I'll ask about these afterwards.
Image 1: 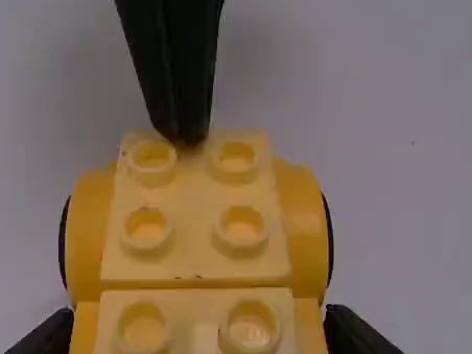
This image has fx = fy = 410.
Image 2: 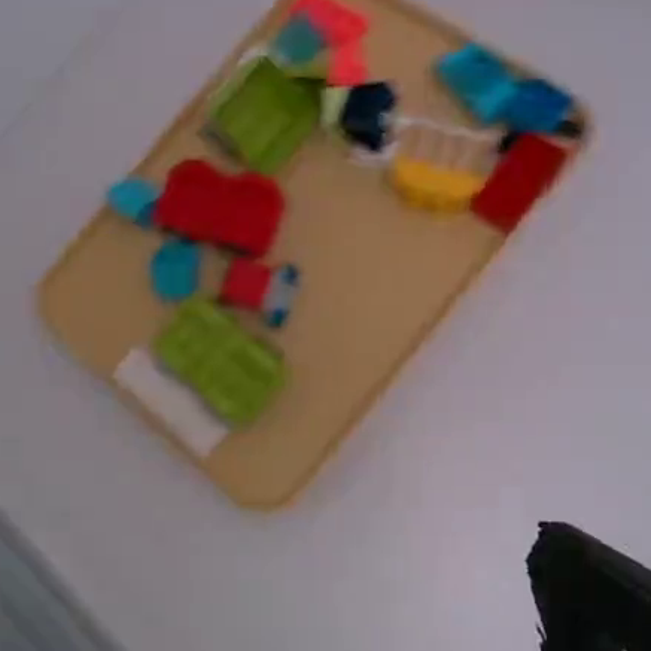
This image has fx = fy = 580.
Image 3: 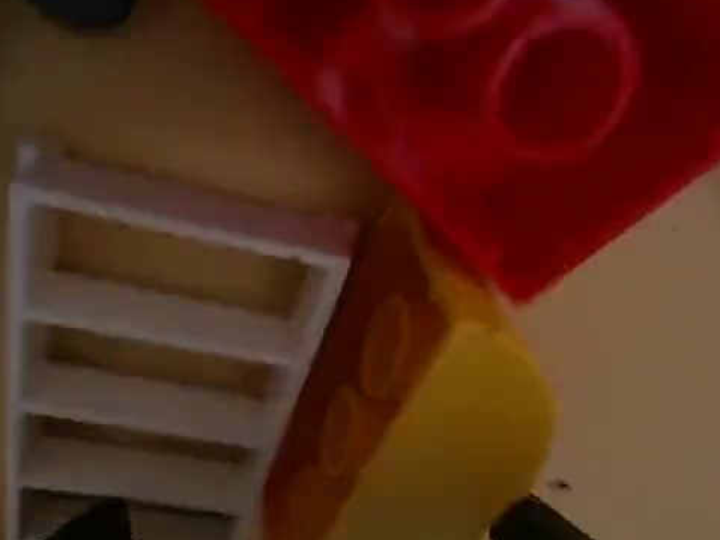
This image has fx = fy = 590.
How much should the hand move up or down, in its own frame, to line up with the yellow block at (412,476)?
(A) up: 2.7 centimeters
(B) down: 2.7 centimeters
A

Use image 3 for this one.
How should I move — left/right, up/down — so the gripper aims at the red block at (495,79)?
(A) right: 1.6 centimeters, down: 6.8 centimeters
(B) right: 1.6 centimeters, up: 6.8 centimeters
B

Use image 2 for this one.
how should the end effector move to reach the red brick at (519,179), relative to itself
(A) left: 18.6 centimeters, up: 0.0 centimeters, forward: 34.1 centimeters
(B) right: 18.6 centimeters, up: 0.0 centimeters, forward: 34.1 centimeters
B

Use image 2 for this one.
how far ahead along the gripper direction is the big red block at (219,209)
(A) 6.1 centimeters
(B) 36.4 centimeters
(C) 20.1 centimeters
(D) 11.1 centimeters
B

